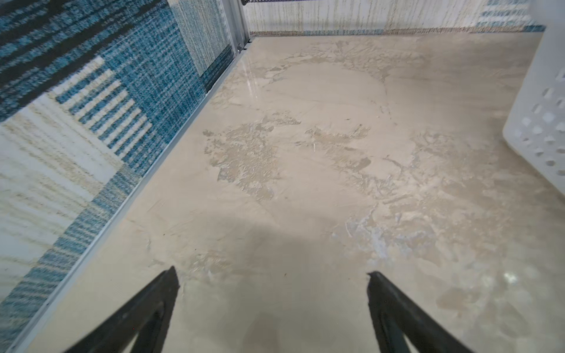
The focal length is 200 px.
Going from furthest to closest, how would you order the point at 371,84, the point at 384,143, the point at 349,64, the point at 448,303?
1. the point at 349,64
2. the point at 371,84
3. the point at 384,143
4. the point at 448,303

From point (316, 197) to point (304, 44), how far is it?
311 mm

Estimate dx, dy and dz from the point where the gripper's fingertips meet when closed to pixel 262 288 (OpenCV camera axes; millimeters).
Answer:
(-6, 37, 64)

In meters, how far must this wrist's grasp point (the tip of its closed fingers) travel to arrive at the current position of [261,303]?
0.074

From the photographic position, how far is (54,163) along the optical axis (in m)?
0.215

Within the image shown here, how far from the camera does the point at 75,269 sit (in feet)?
0.802

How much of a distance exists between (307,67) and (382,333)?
13.17 inches

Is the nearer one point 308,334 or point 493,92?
point 308,334

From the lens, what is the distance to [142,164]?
0.311m

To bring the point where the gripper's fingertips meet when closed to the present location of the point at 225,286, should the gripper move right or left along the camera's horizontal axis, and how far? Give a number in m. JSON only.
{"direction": "left", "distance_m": 0.037}

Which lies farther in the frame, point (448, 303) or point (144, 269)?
point (144, 269)

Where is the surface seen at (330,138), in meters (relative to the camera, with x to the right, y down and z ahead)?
(0.070, -0.036, 0.235)

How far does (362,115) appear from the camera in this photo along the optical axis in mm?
248

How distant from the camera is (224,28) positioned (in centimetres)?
43.5

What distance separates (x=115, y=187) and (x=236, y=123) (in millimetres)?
190

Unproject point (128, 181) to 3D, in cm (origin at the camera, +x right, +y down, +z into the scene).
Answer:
(-21.3, 1.5, 29.4)

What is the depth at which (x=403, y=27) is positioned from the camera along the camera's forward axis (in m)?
0.365

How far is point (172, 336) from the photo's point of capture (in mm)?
150

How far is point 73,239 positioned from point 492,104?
51.6 centimetres

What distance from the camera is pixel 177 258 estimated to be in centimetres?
18.2

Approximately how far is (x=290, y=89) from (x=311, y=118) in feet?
0.236

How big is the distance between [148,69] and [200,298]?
0.299 metres

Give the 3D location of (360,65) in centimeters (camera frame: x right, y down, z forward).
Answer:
(14.0, -15.5, 31.0)

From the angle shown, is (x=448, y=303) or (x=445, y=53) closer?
(x=448, y=303)

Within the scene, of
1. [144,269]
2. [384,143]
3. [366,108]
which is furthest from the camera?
[366,108]

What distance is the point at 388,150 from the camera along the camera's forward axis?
0.698 ft

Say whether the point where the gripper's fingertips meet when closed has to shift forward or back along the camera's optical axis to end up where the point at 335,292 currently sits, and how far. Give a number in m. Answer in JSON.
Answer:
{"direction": "forward", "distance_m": 0.055}
